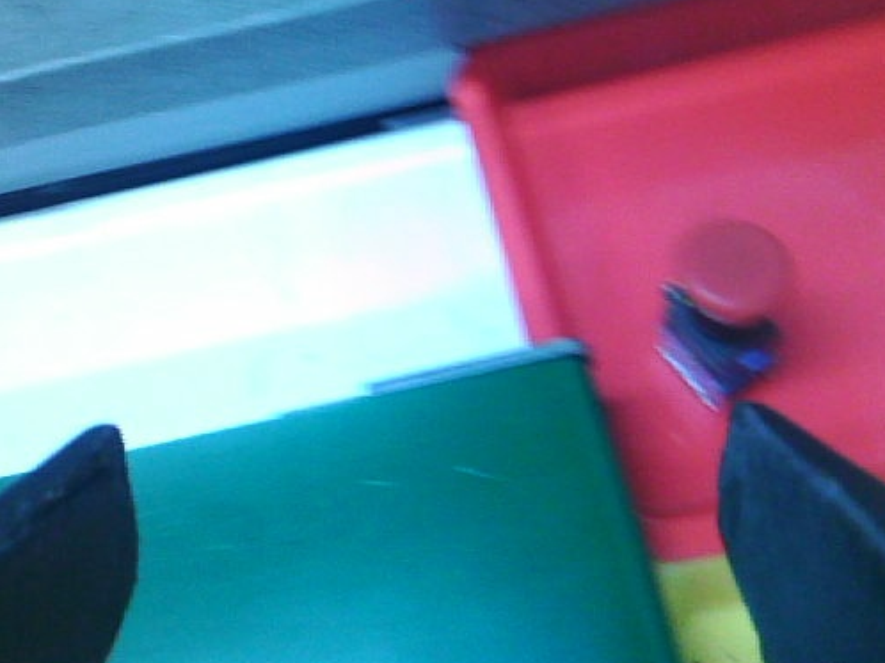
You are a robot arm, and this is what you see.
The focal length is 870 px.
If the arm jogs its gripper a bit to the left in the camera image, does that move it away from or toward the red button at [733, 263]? away from
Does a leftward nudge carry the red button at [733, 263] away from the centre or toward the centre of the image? toward the centre
